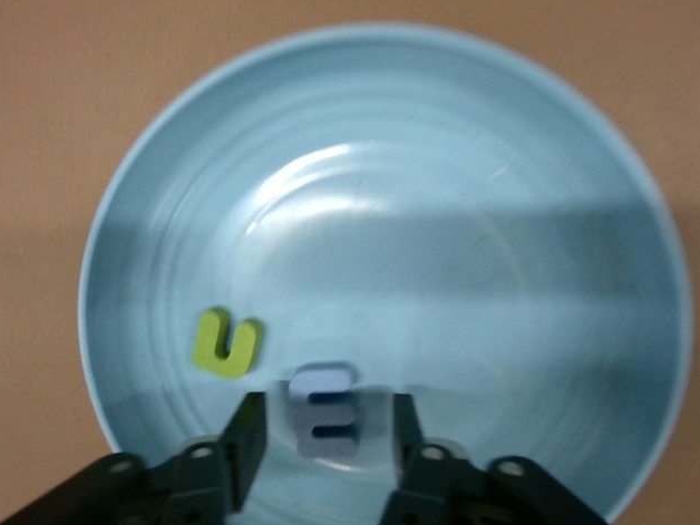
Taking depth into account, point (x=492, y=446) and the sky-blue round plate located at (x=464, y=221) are 85 mm apart.
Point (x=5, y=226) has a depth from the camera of 176 mm.
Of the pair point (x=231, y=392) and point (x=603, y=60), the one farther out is point (x=231, y=392).
